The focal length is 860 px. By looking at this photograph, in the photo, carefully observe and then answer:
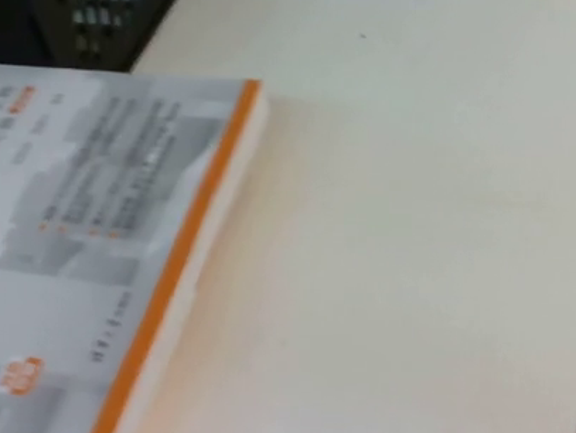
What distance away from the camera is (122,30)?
48.7 cm

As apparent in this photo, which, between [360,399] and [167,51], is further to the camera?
[167,51]

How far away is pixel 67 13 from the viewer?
0.433 m

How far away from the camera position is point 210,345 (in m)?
0.366

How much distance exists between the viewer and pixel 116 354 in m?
0.315

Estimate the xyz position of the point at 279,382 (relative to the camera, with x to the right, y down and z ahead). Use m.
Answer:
(-0.003, 0.068, 0.350)

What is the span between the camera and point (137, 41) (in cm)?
50.5

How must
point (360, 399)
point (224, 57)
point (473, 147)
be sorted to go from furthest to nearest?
point (224, 57) → point (473, 147) → point (360, 399)

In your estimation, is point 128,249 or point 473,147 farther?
point 473,147

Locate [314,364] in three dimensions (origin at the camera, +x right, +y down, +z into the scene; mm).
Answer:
(11, 61, 353)

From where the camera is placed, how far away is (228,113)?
0.392 metres

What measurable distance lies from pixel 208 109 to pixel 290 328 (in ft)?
0.355

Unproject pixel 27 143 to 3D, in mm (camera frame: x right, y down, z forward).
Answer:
(-120, -34, 399)

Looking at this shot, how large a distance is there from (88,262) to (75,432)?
0.074 m

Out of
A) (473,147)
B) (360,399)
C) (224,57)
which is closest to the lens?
(360,399)

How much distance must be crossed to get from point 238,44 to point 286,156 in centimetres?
9.9

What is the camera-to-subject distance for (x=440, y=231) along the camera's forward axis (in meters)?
0.390

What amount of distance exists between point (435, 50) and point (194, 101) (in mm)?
149

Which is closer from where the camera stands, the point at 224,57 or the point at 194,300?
the point at 194,300

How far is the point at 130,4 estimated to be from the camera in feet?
1.614

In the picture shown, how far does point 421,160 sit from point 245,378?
0.467ft

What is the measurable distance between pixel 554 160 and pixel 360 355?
0.140m

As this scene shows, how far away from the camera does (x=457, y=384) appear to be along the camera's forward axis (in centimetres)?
33.9
